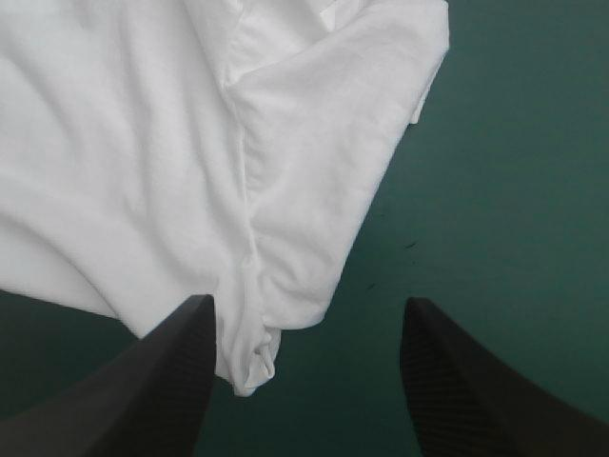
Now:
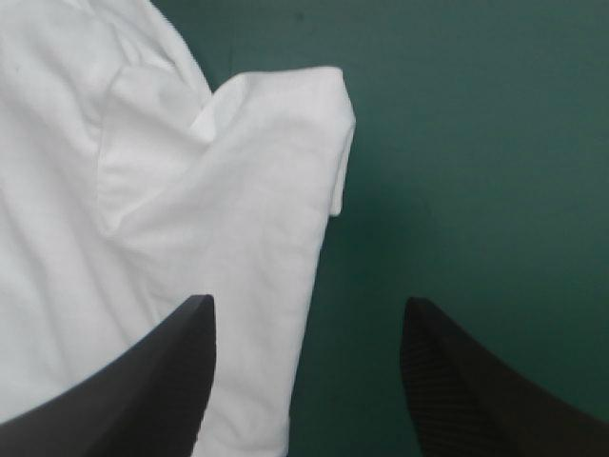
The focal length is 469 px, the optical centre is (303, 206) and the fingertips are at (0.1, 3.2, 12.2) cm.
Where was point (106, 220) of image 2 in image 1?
[229, 72]
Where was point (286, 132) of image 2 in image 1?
[394, 38]
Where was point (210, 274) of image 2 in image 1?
[297, 147]
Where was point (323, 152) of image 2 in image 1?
[420, 62]
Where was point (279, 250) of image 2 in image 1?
[365, 134]
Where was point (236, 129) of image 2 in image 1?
[356, 24]
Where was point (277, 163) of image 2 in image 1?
[380, 63]
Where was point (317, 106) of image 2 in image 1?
[425, 24]
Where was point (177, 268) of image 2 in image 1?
[276, 129]
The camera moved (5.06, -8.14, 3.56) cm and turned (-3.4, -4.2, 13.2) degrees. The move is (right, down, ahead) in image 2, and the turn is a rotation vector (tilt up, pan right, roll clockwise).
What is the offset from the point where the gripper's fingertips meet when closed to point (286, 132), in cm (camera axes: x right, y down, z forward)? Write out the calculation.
In image 1: (394, 38)
Lens distortion: small
With the camera's turn undone = (394, 38) rotated by (3.4, 4.2, -13.2) degrees = (387, -18)
Disparity in y = -18 − 132 = -150 px
Pixels from centre = -18 − 206 = -224 px
Depth = (focal length × move down − pixels from centre × move ahead) ÷ disparity = (469 × (-8.14) − (-224) × 3.56) ÷ (-150) = (-3817.66 − (-797.44)) ÷ (-150) = -3020.22 ÷ (-150) = 20.1 cm
Right of the camera = (x − centre x) × depth ÷ focal length = (286 − 303) × 20.1 ÷ 469 = -0.7 cm
Down from the camera = (y − centre y) × depth ÷ focal length = (132 − 206) × 20.1 ÷ 469 = -3.2 cm
From the fingertips = (right, down, depth) − fingertips = (-0.7, -3.2, 20.1) − (0.1, 3.2, 12.2) = (-0.8, -6.4, 7.9) cm
Between the fingers? no
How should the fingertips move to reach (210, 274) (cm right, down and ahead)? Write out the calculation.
In image 1: (297, 147)
Lens distortion: small
With the camera's turn undone = (297, 147) rotated by (3.4, 4.2, -13.2) degrees = (315, 118)
Disparity in y = 118 − 274 = -156 px
Pixels from centre = 118 − 206 = -88 px
Depth = (focal length × move down − pixels from centre × move ahead) ÷ disparity = (469 × (-8.14) − (-88) × 3.56) ÷ (-156) = (-3817.66 − (-313.28)) ÷ (-156) = -3504.38 ÷ (-156) = 22.5 cm
Right of the camera = (x − centre x) × depth ÷ focal length = (210 − 303) × 22.5 ÷ 469 = -4.5 cm
Down from the camera = (y − centre y) × depth ÷ focal length = (274 − 206) × 22.5 ÷ 469 = 3.3 cm
From the fingertips = (right, down, depth) − fingertips = (-4.5, 3.3, 22.5) − (0.1, 3.2, 12.2) = (-4.6, 0.1, 10.3) cm
Between the fingers? no
